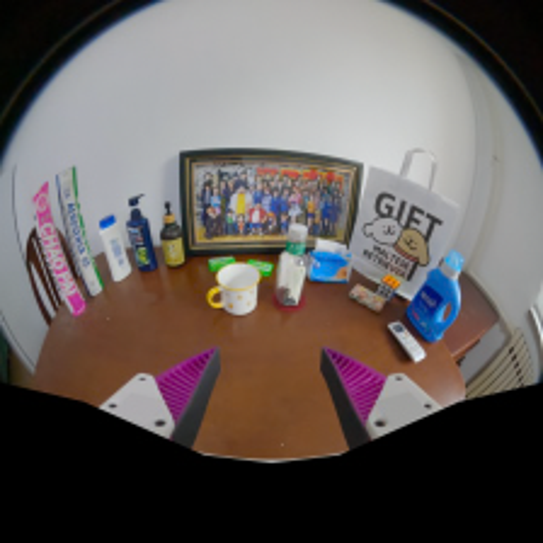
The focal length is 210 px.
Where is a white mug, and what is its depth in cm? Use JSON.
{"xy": [236, 289], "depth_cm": 42.8}
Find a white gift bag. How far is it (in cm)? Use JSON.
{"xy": [403, 229], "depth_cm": 50.7}
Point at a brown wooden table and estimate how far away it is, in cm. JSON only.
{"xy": [267, 359], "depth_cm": 39.7}
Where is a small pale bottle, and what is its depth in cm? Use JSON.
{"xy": [292, 275], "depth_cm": 46.0}
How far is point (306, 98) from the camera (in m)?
0.52
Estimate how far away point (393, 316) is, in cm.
51.4
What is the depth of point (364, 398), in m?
0.08
